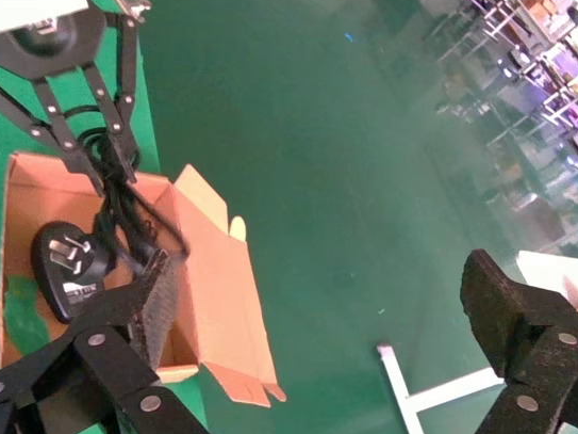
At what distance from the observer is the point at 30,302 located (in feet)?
1.558

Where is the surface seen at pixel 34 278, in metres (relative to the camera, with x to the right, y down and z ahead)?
(-0.272, 0.066, 0.491)

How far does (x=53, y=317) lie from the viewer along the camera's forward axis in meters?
0.481

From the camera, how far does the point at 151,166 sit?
683mm

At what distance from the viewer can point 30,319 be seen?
46.6cm

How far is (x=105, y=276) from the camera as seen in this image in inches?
20.52

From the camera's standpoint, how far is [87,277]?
49.9cm

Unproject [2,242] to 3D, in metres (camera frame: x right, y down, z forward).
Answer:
(-0.298, 0.027, 0.479)

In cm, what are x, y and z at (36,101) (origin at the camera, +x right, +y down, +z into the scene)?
(-33.4, -15.2, 61.7)

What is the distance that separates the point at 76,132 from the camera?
0.633 m

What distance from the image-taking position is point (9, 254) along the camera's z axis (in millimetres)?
488

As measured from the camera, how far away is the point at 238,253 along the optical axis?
0.718 meters
